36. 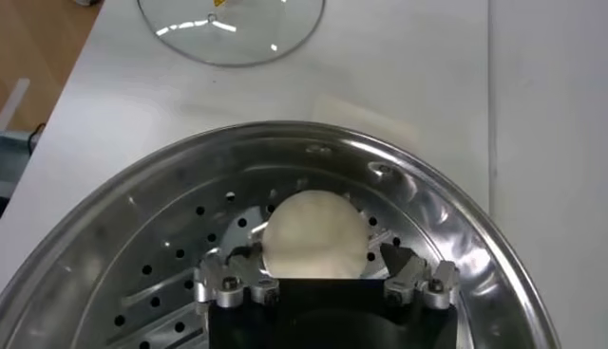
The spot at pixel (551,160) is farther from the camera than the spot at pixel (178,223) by 22 cm.
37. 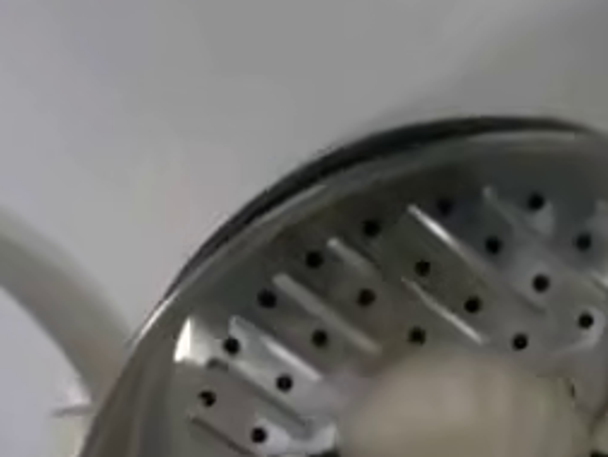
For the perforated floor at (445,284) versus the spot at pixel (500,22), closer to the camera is the perforated floor at (445,284).
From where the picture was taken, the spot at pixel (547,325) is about 30 cm away.
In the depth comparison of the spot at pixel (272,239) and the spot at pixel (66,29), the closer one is the spot at pixel (272,239).
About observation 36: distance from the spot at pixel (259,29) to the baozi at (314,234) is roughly 38 cm
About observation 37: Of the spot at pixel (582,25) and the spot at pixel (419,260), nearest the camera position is the spot at pixel (419,260).
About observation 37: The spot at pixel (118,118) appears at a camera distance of 44 cm.
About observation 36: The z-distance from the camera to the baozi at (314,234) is 21 cm.
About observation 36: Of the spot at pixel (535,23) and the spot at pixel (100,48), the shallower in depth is the spot at pixel (100,48).
